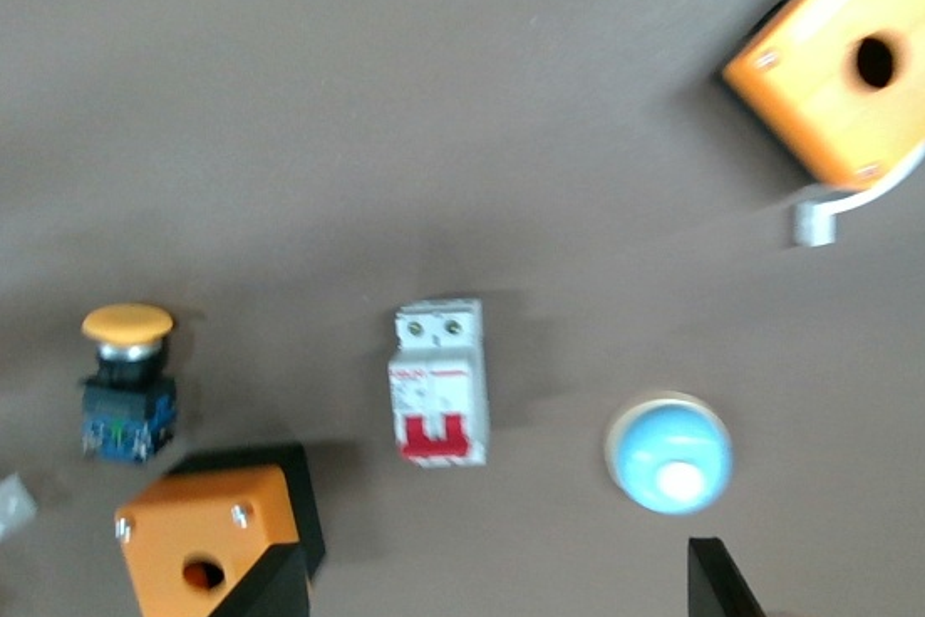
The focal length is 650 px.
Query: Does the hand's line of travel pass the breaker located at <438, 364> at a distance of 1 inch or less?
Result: nope
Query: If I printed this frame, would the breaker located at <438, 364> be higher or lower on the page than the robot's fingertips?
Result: higher
